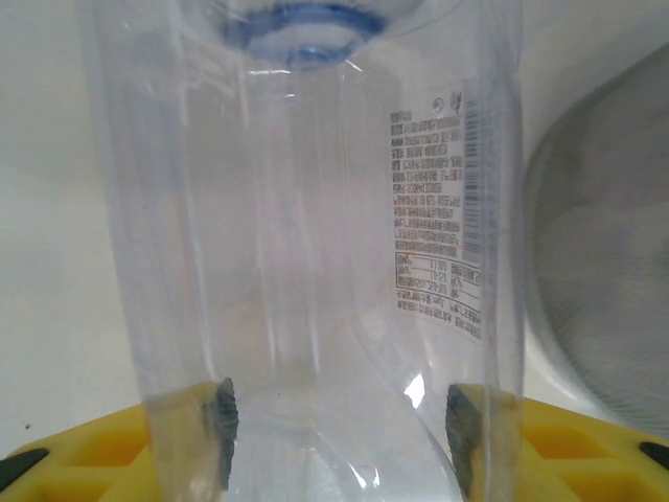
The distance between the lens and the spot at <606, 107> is 18.6 centimeters.
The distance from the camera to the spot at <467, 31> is 22.3 centimeters.
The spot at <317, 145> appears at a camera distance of 20.2 centimeters.
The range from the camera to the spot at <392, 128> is 20.7 centimeters.
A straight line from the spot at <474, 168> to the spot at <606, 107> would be 6.4 centimeters long.
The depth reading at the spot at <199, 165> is 19.4 centimeters.
